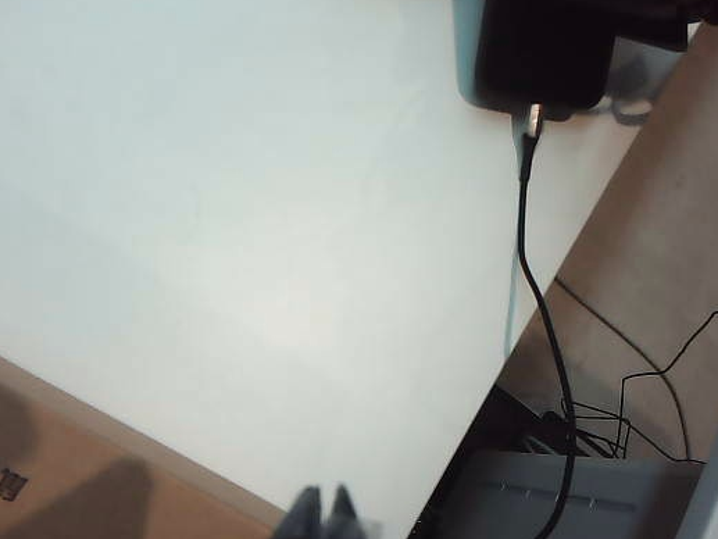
farther from camera: the surface at x=85, y=64 or the surface at x=629, y=402? surface at x=629, y=402
what depth is the surface at x=227, y=145 at
Report lengths in mm. Number only. 315
How far back from the lens is the surface at x=636, y=93? Report lengths in mm. Number only. 401
Is the surface at x=10, y=49 more distant from the camera than 100 mm? Write 1 for yes and 0 for no. 1
Please estimate how far the surface at x=10, y=49 lies from the surface at x=629, y=402. Report lengths in mm. Number only. 1224
